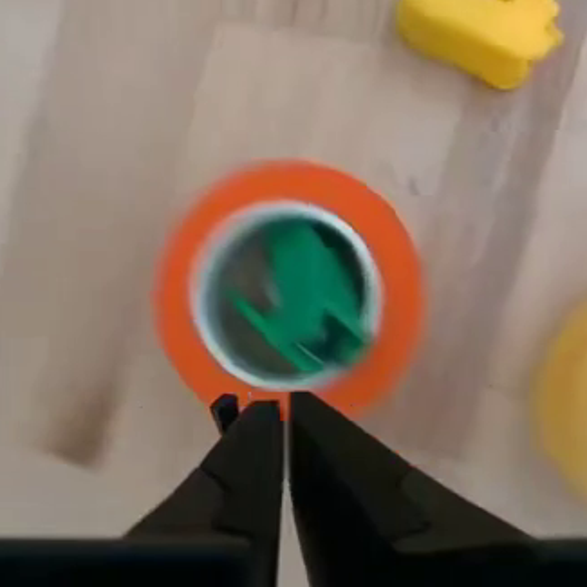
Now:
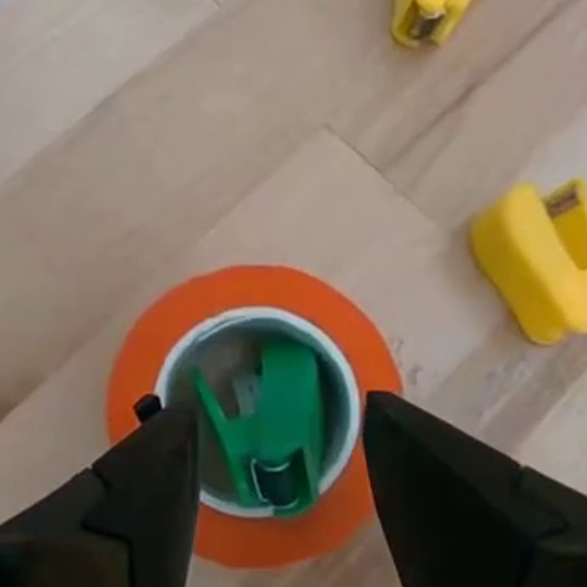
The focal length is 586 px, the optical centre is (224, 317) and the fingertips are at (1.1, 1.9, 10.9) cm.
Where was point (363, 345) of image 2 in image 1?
[348, 197]
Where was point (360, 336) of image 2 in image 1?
[342, 191]
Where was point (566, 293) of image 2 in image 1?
[503, 31]
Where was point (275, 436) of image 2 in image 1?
[305, 314]
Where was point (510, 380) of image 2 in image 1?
[503, 135]
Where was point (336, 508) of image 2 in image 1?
[391, 336]
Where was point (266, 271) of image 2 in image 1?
[238, 178]
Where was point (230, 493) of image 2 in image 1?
[294, 372]
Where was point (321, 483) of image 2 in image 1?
[369, 322]
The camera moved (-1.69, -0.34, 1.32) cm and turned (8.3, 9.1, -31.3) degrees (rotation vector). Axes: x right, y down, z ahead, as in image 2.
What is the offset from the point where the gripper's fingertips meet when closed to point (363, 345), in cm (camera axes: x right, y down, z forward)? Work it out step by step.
In image 1: (348, 197)
Lens distortion: small
With the camera's turn undone = (348, 197) rotated by (-8.3, -9.1, 31.3) degrees = (277, 336)
Disparity in x = 277 - 363 = -86 px
Pixels from centre = 277 - 224 = 53 px
Depth = (focal length * move right - pixels from centre * move ahead) / disparity = (586 * (-1.69) - 53 * 1.32) / (-86) = (-990.34 - 69.96) / (-86) = -1060.3 / (-86) = 12.3 cm
Right of the camera = (x - centre x) * depth / focal length = (363 - 224) * 12.3 / 586 = 2.9 cm
Down from the camera = (y - centre y) * depth / focal length = (345 - 317) * 12.3 / 586 = 0.6 cm
From the fingertips = (right, down, depth) - fingertips = (2.9, 0.6, 12.3) - (1.1, 1.9, 10.9) = (1.8, -1.3, 1.4) cm
Between the fingers? no
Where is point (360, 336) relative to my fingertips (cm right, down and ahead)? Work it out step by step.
In image 1: (342, 191)
Lens distortion: small
With the camera's turn undone = (342, 191) rotated by (-8.3, -9.1, 31.3) degrees = (275, 328)
Disparity in x = 275 - 360 = -85 px
Pixels from centre = 275 - 224 = 51 px
Depth = (focal length * move right - pixels from centre * move ahead) / disparity = (586 * (-1.69) - 51 * 1.32) / (-85) = (-990.34 - 67.32) / (-85) = -1057.66 / (-85) = 12.4 cm
Right of the camera = (x - centre x) * depth / focal length = (360 - 224) * 12.4 / 586 = 2.9 cm
Down from the camera = (y - centre y) * depth / focal length = (336 - 317) * 12.4 / 586 = 0.4 cm
From the fingertips = (right, down, depth) - fingertips = (2.9, 0.4, 12.4) - (1.1, 1.9, 10.9) = (1.8, -1.5, 1.5) cm
Between the fingers? no
